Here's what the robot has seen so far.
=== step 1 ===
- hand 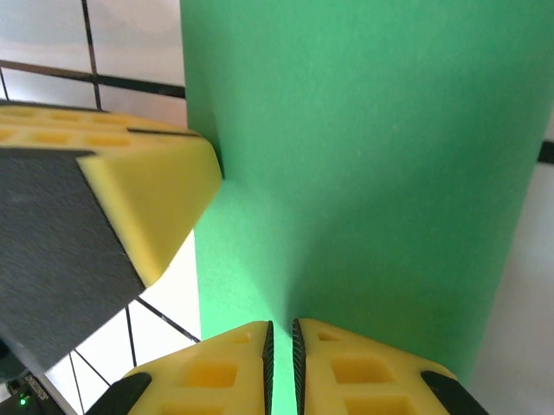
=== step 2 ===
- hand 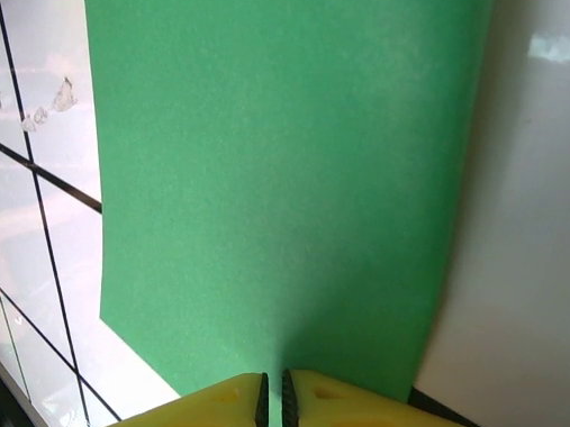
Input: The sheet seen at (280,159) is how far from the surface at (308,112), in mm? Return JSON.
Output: {"estimate_mm": 10}
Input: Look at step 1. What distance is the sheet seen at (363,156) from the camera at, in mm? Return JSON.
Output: {"estimate_mm": 74}
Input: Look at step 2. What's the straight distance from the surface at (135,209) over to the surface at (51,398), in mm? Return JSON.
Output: {"estimate_mm": 202}
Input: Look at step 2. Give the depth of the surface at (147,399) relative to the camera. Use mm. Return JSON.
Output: {"estimate_mm": 149}
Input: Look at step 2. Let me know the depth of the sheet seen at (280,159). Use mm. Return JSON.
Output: {"estimate_mm": 78}
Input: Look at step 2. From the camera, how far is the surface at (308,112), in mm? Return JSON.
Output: {"estimate_mm": 71}
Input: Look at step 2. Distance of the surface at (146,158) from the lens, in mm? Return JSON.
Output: {"estimate_mm": 104}
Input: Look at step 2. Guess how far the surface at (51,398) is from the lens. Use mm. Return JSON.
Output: {"estimate_mm": 251}
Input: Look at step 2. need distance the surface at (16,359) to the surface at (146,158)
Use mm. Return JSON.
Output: {"estimate_mm": 257}
